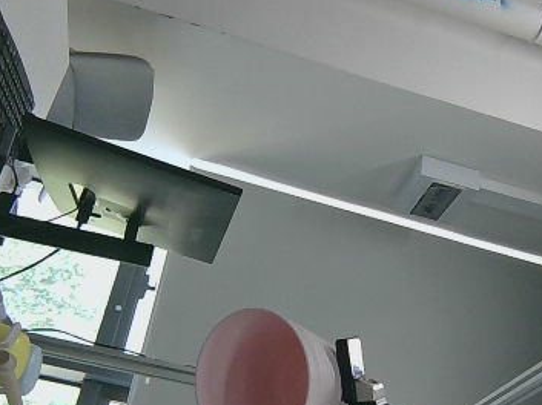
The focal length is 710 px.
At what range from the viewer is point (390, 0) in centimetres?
258.6

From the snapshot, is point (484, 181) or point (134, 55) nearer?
point (134, 55)

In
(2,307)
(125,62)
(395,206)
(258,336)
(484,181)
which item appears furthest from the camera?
(395,206)

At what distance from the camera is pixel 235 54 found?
243.7 centimetres

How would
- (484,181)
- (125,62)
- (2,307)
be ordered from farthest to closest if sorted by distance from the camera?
(484,181) > (125,62) > (2,307)

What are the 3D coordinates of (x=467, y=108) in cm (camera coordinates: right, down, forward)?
(67.3, -32.3, 244.1)

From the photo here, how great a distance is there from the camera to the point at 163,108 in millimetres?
2741

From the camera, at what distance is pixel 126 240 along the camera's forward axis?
1.240m

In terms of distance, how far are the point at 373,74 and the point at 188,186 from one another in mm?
1506

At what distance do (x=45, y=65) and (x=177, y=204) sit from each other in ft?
2.037

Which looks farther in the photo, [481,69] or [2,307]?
[481,69]

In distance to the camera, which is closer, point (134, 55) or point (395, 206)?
point (134, 55)

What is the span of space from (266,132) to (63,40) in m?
1.164

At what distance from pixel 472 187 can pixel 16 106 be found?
1779 mm

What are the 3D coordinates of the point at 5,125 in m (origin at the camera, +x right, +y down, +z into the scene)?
(-0.447, -0.129, 1.250)

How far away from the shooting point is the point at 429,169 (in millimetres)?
2651

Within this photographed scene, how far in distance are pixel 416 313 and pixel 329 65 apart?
1139mm

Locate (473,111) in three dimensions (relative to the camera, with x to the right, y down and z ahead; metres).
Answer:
(0.696, -0.314, 2.448)

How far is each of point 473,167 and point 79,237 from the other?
1836mm

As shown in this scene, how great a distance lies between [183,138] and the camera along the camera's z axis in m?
2.869

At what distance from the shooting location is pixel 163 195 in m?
1.118

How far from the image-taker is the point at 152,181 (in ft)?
3.534

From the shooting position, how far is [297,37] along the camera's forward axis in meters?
2.427
